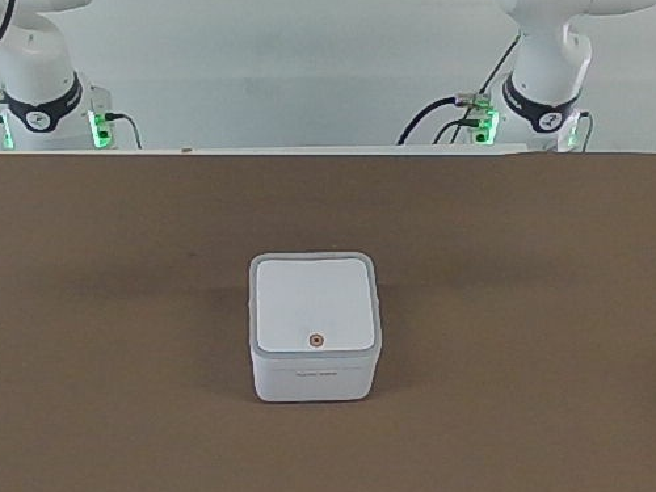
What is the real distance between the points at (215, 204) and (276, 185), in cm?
9.6
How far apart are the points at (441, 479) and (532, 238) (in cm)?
40.8
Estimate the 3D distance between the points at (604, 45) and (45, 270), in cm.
139.6
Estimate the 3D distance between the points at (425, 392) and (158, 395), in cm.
33.3
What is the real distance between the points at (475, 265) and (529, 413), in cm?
23.7
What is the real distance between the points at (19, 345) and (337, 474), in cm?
44.1
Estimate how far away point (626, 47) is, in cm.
186.0
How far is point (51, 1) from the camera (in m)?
1.122
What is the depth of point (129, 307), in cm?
107.5
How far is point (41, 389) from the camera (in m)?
0.999
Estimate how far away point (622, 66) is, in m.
1.915
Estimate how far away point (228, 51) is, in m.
1.841
